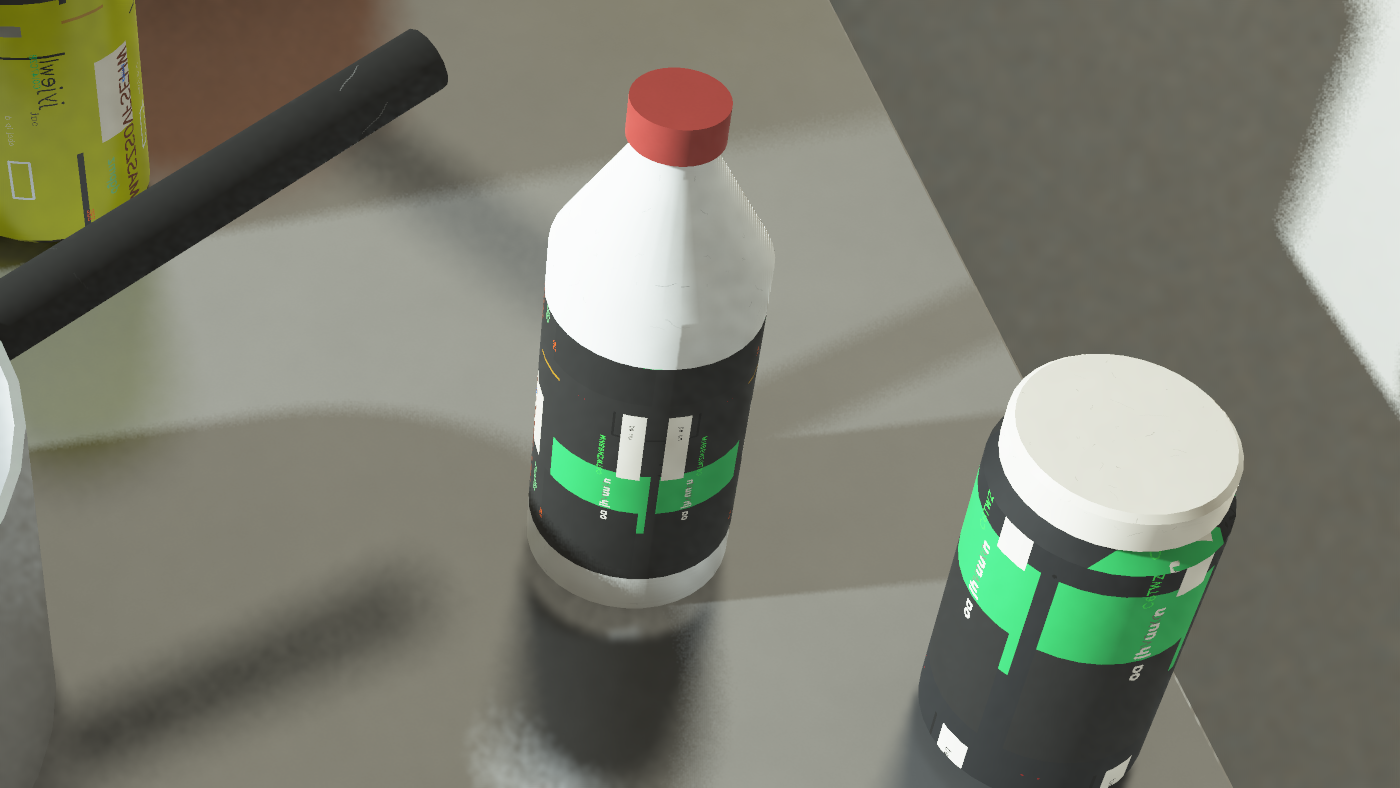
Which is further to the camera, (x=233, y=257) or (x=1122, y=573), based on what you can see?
(x=233, y=257)

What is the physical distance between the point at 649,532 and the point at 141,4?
0.394 m

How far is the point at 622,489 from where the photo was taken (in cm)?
67.8

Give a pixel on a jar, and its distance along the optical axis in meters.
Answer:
(1078, 572), 0.600 meters

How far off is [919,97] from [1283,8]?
51.7 cm

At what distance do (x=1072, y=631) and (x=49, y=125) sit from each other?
1.345 feet

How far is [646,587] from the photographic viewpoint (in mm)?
711

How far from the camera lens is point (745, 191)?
34.83 inches

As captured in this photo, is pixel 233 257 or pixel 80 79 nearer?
pixel 80 79

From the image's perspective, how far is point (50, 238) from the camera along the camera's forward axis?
0.808m

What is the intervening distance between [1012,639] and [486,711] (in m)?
0.170

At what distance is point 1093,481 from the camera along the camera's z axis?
0.594 metres

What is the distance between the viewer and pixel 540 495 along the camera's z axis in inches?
27.82

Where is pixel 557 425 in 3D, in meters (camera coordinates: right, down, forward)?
(-0.045, 0.010, 0.676)

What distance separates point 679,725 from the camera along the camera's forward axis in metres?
0.685

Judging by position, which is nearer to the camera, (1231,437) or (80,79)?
(1231,437)

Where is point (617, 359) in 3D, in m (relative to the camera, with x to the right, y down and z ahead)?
(-0.025, -0.010, 0.641)

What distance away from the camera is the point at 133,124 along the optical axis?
806 millimetres
